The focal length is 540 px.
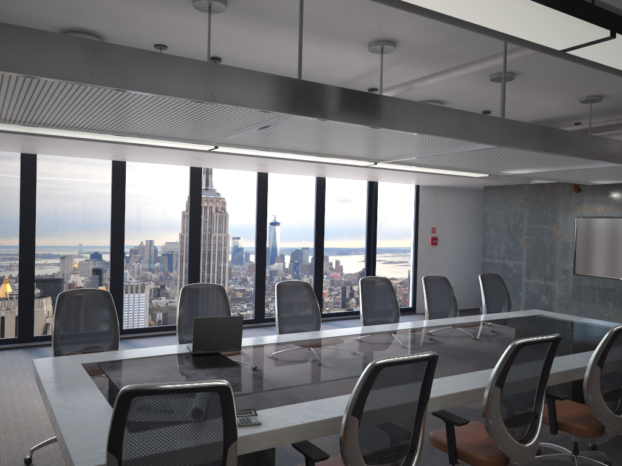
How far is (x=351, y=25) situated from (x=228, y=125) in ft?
5.64

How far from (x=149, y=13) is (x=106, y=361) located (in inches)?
105

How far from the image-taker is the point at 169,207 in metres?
8.13

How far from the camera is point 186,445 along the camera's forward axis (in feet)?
6.77

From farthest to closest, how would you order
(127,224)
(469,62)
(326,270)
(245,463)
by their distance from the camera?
1. (326,270)
2. (127,224)
3. (469,62)
4. (245,463)

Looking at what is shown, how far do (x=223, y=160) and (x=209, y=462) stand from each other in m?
5.42

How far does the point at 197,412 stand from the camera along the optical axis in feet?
6.64

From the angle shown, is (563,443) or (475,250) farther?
(475,250)

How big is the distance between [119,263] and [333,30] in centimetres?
488

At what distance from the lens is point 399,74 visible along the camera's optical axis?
575 centimetres

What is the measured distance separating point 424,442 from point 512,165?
8.48 ft

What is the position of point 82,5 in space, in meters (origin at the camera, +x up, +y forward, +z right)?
(1.74, 4.11, -1.74)

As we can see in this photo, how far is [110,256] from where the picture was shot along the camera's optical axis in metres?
7.69

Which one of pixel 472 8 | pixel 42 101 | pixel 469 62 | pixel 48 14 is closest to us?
pixel 472 8

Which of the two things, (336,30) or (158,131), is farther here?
(336,30)

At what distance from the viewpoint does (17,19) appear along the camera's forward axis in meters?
4.43

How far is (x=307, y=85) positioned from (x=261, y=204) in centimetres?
613

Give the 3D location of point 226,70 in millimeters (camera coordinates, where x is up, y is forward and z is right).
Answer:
(791, 2613, -408)

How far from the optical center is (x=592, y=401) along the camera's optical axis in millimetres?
3408

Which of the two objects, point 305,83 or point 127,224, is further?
point 127,224

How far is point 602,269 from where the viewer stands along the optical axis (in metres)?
8.27

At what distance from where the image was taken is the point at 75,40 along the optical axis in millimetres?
2252

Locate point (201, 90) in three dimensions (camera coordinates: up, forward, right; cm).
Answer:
(67, 255, -52)
